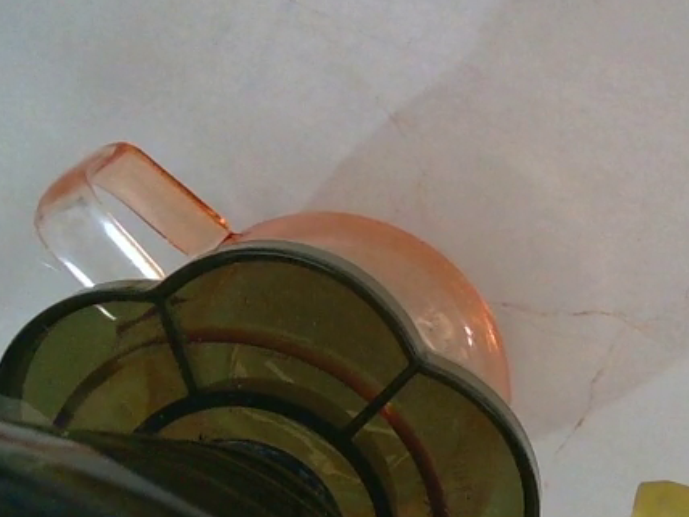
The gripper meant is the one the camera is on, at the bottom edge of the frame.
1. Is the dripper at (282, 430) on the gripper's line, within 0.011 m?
No.
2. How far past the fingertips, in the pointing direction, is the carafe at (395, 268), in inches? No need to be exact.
4 in.
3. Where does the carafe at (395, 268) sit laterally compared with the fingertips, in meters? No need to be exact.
0.01 m left.
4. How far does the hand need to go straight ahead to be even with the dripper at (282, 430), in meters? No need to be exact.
0.01 m.
